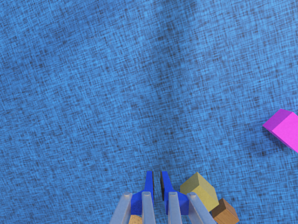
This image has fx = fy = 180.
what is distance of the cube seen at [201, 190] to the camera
288 millimeters
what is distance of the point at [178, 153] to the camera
330 millimeters
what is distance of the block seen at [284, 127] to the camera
260 millimeters
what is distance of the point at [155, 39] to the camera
303 millimeters
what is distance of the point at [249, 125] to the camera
299 millimeters
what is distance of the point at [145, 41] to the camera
306 millimeters
